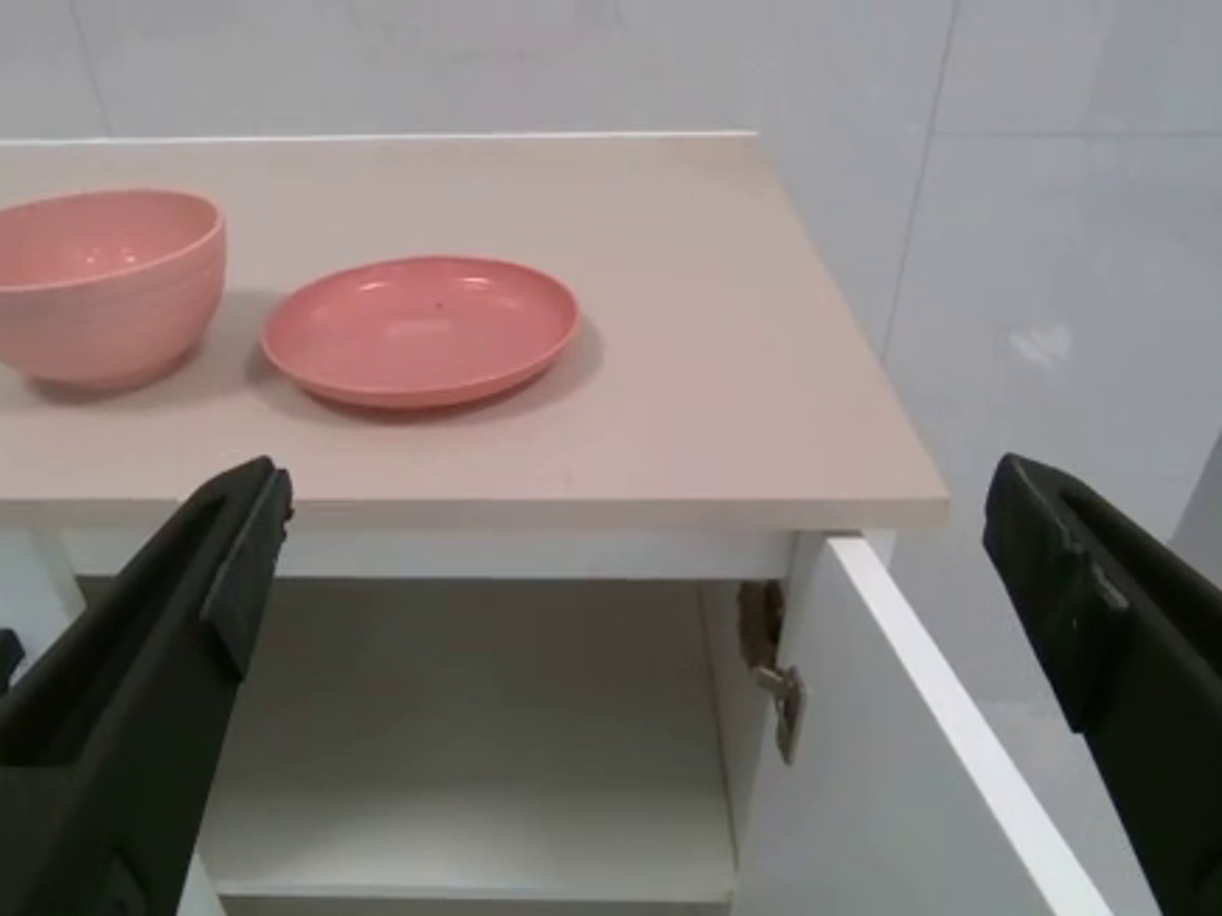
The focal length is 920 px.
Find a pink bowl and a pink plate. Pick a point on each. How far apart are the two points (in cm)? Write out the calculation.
Pink bowl: pixel (23, 290), depth ≈ 40.8 cm
Pink plate: pixel (422, 332), depth ≈ 53.2 cm
Gap across the image ≈ 15.7 cm
Depth gap = 53.2 − 40.8 = 12.4 cm
Total distance = √(gap across the image² + depth gap²) = √(15.7² + 12.4²) = 20.0 cm
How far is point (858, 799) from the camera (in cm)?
40.3
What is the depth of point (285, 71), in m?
0.846
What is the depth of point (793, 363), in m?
0.490
